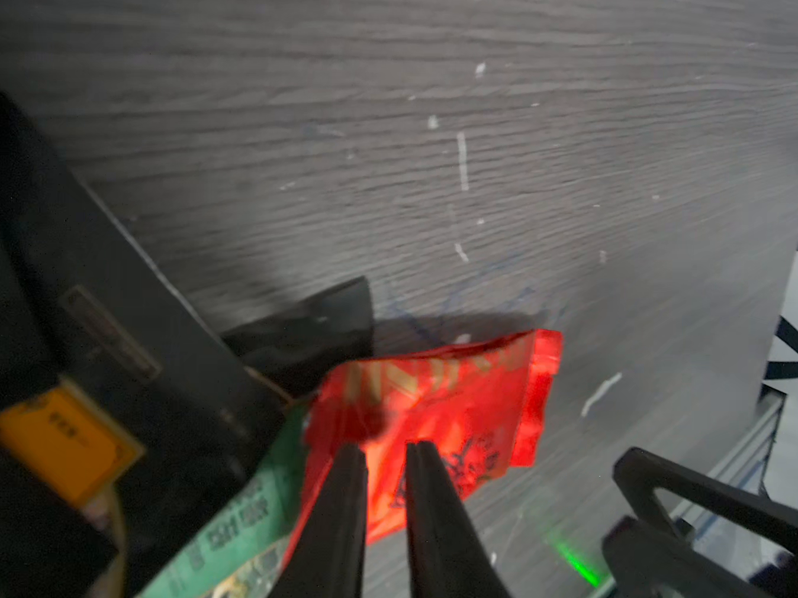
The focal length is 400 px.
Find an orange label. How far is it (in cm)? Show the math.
Pixel: (55, 430)
Opposite edges: (22, 402), (112, 481)
Apparent span = sqrt((112 - 22)^2 + (481 - 402)^2) = 120 px
Actual span ≈ 1.9 cm
Distance = focal length * actual span / apparent span = 400 * 1.9 / 120 = 6.3 cm
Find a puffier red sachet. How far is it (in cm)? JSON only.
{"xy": [458, 396], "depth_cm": 11.5}
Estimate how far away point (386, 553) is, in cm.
13.9
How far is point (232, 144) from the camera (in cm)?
8.2
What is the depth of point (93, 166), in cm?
7.0
